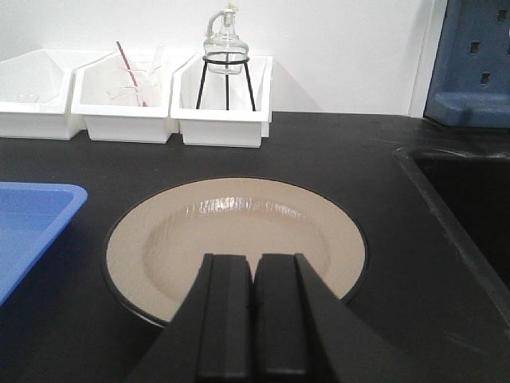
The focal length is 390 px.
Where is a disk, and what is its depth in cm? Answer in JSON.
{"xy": [239, 231], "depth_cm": 39.4}
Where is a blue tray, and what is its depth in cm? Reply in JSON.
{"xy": [31, 215], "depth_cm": 45.2}
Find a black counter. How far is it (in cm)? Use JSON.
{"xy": [383, 152], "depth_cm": 64.1}
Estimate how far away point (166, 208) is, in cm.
39.6
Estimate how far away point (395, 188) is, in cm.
53.1
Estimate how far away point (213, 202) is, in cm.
41.9
